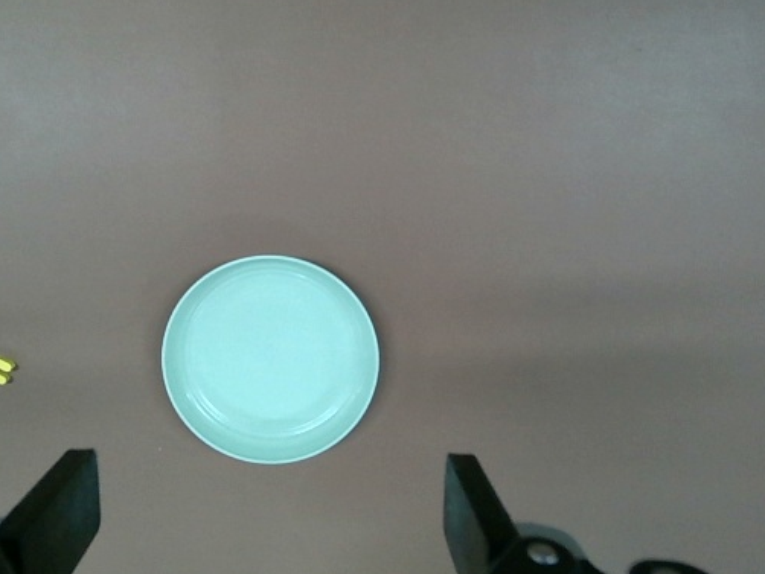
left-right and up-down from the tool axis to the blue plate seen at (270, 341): Left: 2.9 cm / down: 7.0 cm
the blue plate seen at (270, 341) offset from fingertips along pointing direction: 38.8 cm
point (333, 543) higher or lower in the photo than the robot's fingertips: Lower
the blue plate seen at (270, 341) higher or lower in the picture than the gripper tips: Higher
